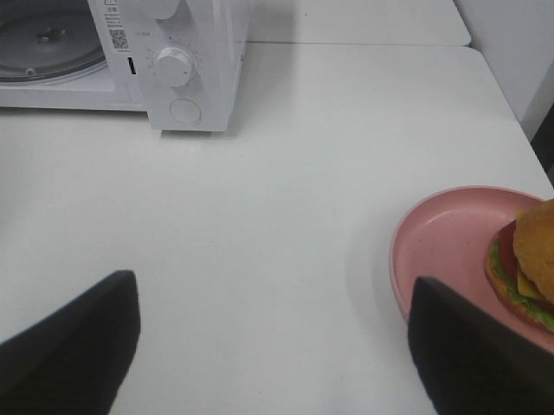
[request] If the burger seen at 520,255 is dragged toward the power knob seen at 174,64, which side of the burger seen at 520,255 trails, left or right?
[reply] Right.
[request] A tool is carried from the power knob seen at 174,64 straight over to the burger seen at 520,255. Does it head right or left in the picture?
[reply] Right.
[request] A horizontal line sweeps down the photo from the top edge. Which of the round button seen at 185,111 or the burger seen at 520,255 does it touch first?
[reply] The round button.
